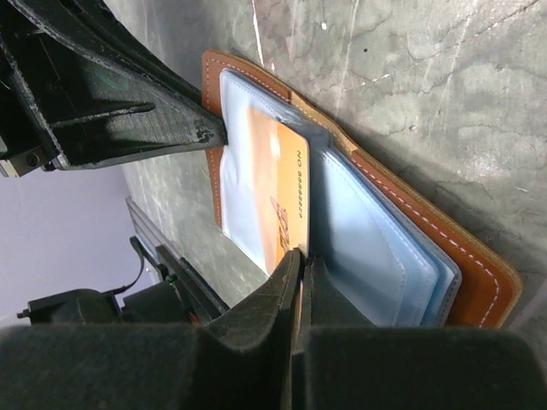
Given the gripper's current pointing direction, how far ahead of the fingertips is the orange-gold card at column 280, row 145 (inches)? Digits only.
1.0
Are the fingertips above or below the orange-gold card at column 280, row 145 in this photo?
below
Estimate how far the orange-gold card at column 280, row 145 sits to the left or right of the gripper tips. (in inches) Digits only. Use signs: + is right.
-0.3
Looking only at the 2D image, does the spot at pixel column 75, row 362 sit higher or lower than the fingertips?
lower
